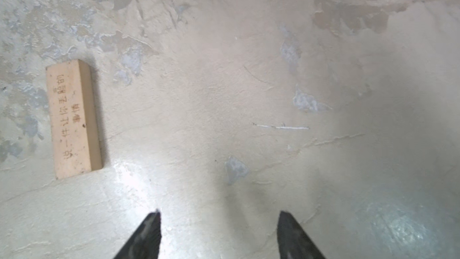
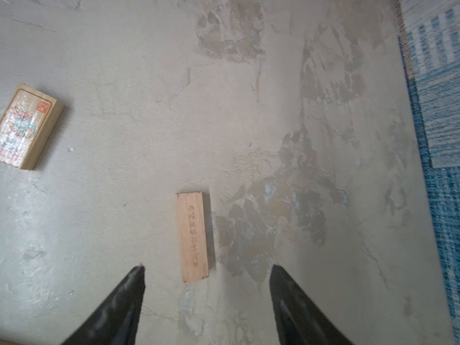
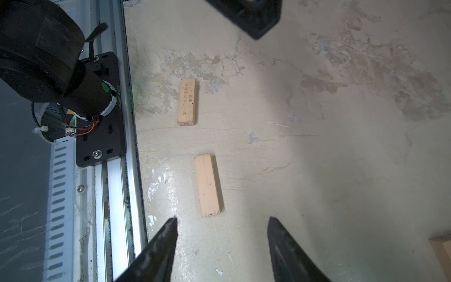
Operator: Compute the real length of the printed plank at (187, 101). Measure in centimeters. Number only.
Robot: 7.7
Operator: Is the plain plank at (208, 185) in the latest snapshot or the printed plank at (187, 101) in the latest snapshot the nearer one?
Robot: plain plank
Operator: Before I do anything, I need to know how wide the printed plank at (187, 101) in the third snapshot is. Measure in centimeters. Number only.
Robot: 2.9
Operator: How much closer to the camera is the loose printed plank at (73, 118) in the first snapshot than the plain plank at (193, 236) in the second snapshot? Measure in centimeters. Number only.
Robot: 2.5
